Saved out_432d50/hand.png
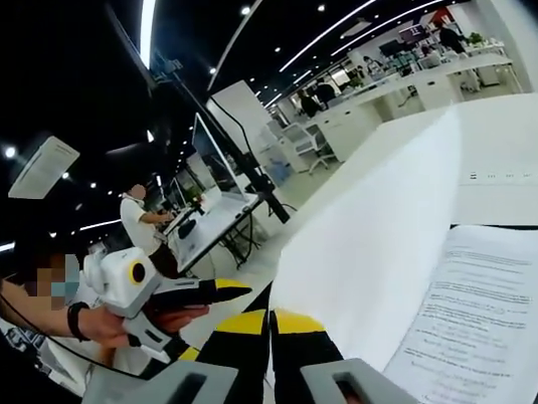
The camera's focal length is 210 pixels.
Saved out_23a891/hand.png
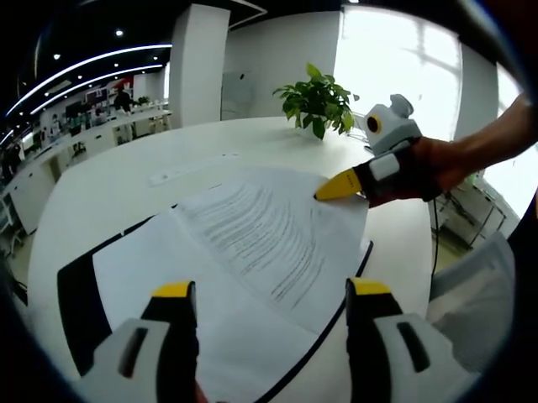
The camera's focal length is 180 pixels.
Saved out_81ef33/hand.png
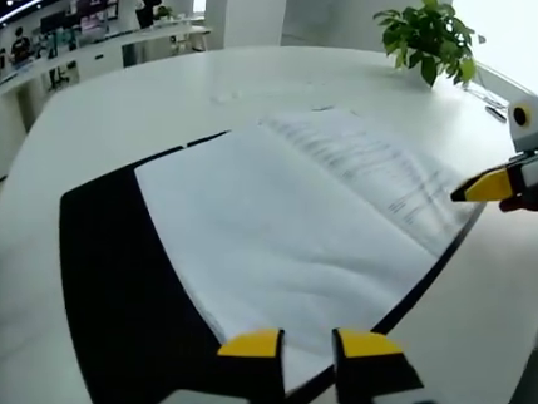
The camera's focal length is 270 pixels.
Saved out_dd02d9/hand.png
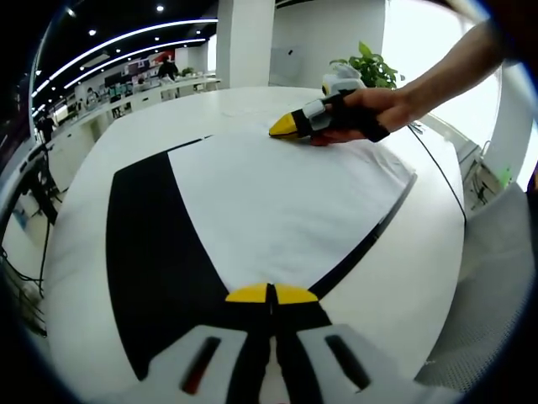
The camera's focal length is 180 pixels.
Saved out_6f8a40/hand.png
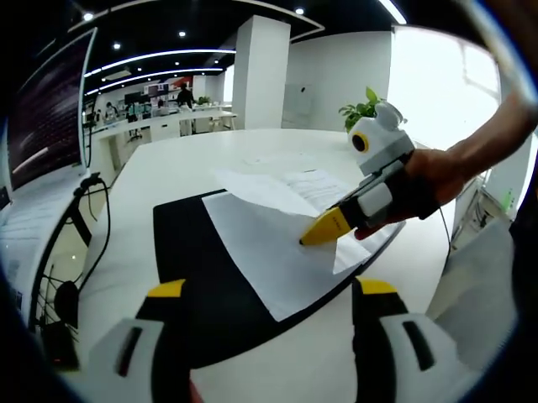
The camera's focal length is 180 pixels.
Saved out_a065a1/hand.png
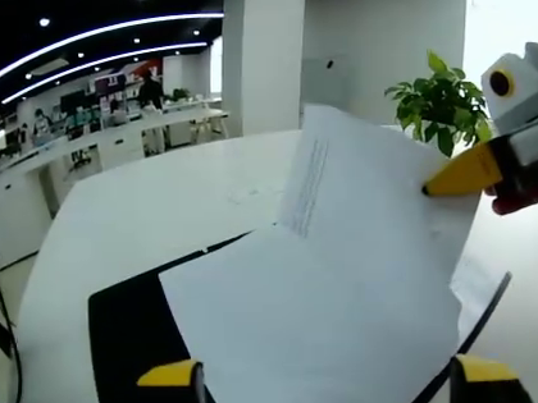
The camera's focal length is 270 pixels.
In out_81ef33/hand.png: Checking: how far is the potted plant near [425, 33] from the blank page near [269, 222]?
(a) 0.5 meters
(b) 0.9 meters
b

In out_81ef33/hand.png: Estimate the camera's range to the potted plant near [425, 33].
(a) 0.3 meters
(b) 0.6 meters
b

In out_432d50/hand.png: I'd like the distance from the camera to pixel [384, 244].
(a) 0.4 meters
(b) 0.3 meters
b

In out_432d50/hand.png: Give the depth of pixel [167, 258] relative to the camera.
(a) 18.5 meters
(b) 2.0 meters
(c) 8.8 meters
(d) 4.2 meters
b

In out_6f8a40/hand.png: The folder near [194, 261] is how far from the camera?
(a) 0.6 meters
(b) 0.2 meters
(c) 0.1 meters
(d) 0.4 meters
b

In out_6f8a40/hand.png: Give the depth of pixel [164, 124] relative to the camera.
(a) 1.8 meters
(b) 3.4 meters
a

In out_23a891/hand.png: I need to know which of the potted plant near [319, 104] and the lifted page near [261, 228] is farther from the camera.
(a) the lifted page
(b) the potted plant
b

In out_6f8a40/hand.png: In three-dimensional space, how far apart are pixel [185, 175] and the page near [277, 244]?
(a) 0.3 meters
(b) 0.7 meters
a

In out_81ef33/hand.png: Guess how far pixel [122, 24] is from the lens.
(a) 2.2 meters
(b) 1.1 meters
a

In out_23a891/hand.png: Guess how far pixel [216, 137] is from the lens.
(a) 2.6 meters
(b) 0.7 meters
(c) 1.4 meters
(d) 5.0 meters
b

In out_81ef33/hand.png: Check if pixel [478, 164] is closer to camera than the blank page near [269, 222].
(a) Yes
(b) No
b

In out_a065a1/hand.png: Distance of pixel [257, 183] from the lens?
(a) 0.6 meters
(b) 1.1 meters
a

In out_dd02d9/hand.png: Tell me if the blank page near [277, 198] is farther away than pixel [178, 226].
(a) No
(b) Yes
b

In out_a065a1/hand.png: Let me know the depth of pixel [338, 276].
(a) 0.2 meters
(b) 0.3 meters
b

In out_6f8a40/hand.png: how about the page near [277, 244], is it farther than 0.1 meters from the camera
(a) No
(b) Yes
b

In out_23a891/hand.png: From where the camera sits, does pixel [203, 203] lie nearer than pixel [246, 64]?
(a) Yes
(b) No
a

